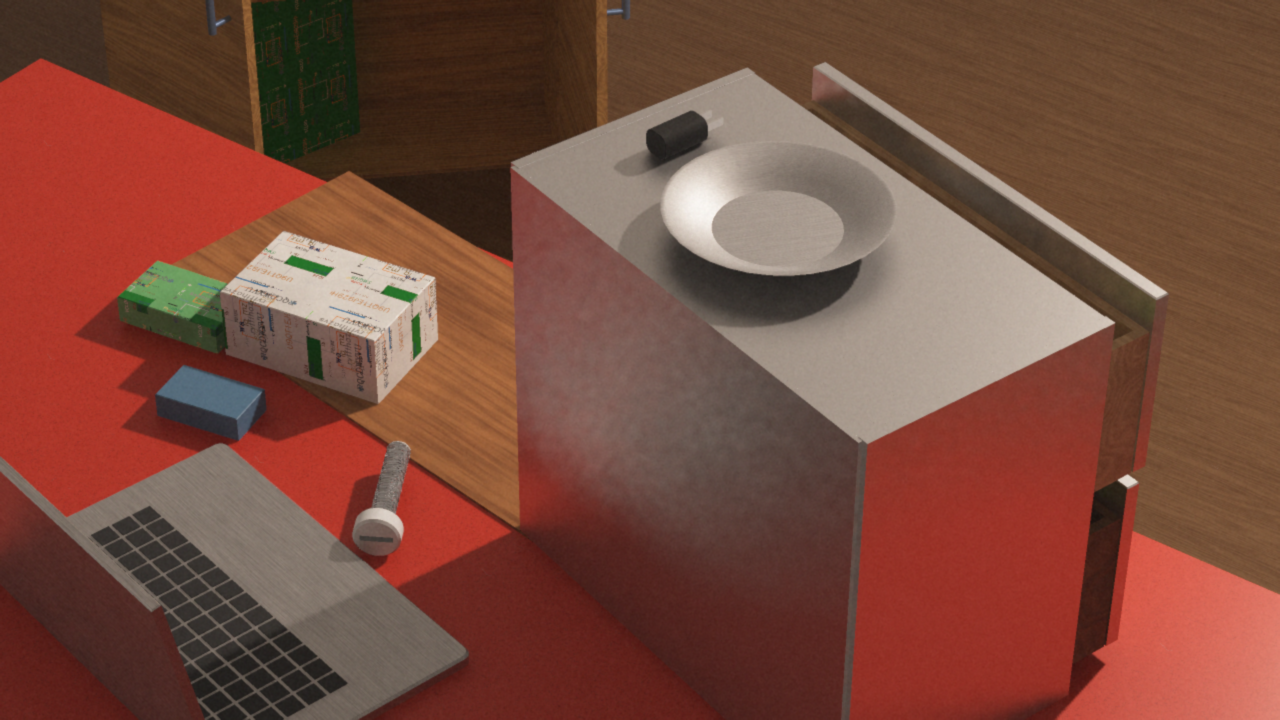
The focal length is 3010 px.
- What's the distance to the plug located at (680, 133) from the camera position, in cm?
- Approximately 215 cm.
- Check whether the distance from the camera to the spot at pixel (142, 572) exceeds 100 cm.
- Yes.
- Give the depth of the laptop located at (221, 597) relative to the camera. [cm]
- The camera is 228 cm from the laptop located at (221, 597).
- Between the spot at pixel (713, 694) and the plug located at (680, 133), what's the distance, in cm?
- I get 41 cm.
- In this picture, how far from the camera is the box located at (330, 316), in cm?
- Estimated at 247 cm.
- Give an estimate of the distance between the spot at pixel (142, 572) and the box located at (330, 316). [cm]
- Looks like 29 cm.
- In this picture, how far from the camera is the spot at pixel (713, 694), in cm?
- The spot at pixel (713, 694) sits about 219 cm away.
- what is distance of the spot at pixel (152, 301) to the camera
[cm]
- That's 255 cm.
